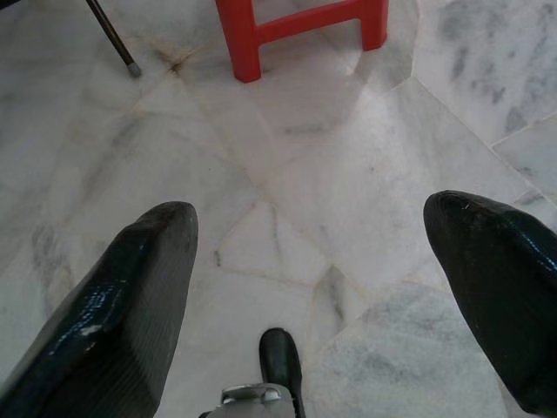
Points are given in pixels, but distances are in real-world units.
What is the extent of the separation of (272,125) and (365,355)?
50.1cm

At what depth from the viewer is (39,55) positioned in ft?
3.066

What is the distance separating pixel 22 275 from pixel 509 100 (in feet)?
3.718

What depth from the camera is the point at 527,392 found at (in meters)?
0.067

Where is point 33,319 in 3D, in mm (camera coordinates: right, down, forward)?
(-530, 255, 777)

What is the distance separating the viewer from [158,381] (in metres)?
0.072

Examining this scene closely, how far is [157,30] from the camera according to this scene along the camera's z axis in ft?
2.949

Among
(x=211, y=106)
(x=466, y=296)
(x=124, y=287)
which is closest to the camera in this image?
(x=124, y=287)

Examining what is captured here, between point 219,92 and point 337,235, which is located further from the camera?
point 219,92

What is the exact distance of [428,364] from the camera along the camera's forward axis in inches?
23.87

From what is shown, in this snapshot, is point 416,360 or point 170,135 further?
point 170,135

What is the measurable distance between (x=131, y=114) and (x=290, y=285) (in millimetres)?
564

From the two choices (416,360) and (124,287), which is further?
(416,360)

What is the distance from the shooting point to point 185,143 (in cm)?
82.5

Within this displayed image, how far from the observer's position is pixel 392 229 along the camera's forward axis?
672mm

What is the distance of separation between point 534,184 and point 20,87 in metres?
1.217

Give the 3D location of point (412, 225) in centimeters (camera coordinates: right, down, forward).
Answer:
(26.0, 4.2, 66.8)

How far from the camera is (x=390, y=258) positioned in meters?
0.657

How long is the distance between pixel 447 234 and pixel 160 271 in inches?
2.77

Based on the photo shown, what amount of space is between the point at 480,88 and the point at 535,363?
0.822 meters

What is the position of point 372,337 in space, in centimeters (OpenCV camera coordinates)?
(17.4, 24.1, 63.1)

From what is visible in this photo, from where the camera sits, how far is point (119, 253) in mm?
67

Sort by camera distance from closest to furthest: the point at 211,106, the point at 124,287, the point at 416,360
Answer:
the point at 124,287
the point at 416,360
the point at 211,106
